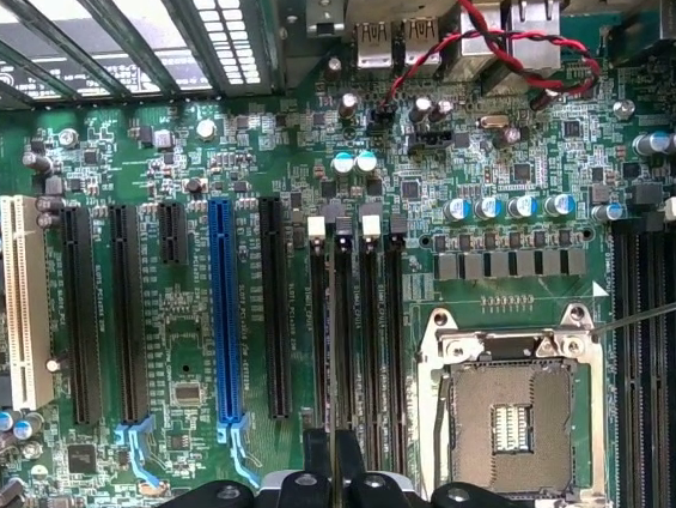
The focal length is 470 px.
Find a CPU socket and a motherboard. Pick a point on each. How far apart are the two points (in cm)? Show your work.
CPU socket: pixel (515, 417), depth ~ 19.5 cm
Motherboard: pixel (187, 188), depth ~ 19.6 cm
Offset across the image ~ 16.7 cm
Depth offset = 19.6 - 19.5 = 0.1 cm
Total distance = sqrt(offset across the image**2 + depth offset**2) = sqrt(16.7**2 + 0.1**2) = 16.7 cm
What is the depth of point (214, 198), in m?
0.196
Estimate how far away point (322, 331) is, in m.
0.197
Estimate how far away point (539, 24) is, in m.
0.162
